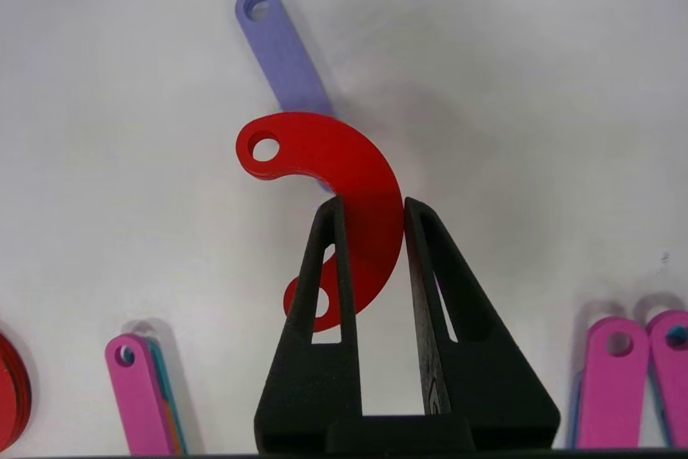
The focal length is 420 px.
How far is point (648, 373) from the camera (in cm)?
15.4
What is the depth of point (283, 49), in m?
0.160
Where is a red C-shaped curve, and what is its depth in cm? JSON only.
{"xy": [350, 194], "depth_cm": 13.0}
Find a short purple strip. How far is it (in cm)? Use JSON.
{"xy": [282, 57], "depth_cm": 16.0}
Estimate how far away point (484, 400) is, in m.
0.069
